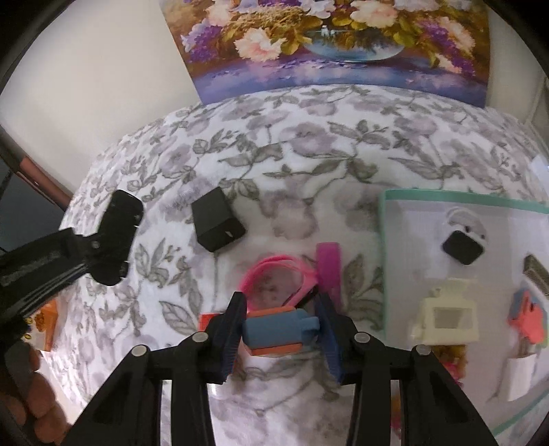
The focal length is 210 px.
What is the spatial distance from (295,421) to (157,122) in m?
0.597

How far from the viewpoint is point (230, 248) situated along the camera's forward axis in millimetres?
200

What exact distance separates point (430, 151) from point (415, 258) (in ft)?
0.481

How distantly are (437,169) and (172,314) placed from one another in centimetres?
32.6

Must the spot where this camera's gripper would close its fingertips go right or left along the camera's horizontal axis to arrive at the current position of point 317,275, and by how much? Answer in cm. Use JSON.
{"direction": "right", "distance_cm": 2.9}

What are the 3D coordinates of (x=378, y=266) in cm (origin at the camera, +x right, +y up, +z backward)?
(8.3, -2.0, -16.0)

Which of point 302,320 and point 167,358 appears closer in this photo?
point 167,358

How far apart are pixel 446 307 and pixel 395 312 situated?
0.141 feet

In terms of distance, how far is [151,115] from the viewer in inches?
15.82

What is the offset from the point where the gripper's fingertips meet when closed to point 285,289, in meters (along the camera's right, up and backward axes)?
(0.005, -0.003, -0.043)

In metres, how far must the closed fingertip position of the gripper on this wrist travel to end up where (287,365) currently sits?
0.064

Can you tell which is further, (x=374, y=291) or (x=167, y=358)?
(x=374, y=291)

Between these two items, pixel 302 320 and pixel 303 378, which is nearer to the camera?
pixel 302 320

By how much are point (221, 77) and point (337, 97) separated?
0.724 ft

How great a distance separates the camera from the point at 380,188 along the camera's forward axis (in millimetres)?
184

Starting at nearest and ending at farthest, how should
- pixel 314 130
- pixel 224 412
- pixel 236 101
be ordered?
1. pixel 224 412
2. pixel 314 130
3. pixel 236 101

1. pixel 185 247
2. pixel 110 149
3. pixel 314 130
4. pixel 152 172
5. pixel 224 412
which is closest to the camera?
pixel 224 412

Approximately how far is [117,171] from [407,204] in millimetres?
533

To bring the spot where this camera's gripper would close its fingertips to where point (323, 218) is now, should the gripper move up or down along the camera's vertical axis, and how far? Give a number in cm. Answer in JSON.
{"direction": "up", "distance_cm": 5.8}

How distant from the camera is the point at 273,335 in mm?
93

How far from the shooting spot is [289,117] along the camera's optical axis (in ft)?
0.861

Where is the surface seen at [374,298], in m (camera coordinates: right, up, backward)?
(0.076, -0.045, -0.151)

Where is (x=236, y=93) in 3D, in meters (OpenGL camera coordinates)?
(-0.081, 0.287, -0.329)

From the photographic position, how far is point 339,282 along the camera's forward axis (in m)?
0.156

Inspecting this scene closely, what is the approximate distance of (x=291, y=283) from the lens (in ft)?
0.566

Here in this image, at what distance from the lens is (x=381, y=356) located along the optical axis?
6.1cm

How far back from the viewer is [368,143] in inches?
8.29
